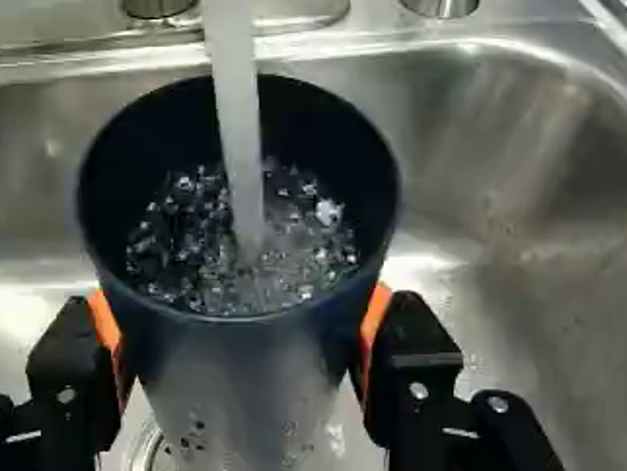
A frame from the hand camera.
Prompt: Give me the depth of the shiny metal sink at column 571, row 193.
Response: 0.328 m

Prompt: Farther one, the surface at column 380, row 98 or the surface at column 111, row 401?
Response: the surface at column 380, row 98

Prompt: The surface at column 540, row 0 is how far from the camera?
Response: 0.338 m

Prompt: Could you estimate how far the surface at column 322, row 72 is from the camera?
Response: 0.310 m

Prompt: Estimate the distance between the camera and the surface at column 339, row 8.
Response: 0.313 m

